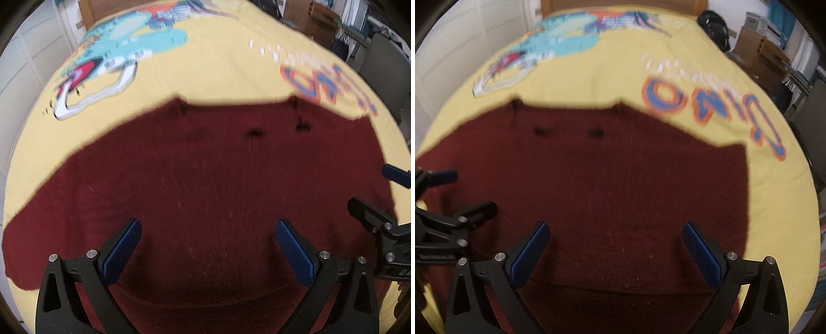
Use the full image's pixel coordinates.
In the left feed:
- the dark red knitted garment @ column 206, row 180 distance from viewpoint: 16cm
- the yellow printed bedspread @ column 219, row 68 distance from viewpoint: 26cm
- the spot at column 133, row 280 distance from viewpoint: 12cm
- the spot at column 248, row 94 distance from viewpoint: 22cm
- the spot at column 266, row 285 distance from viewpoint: 11cm
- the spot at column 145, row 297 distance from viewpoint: 11cm
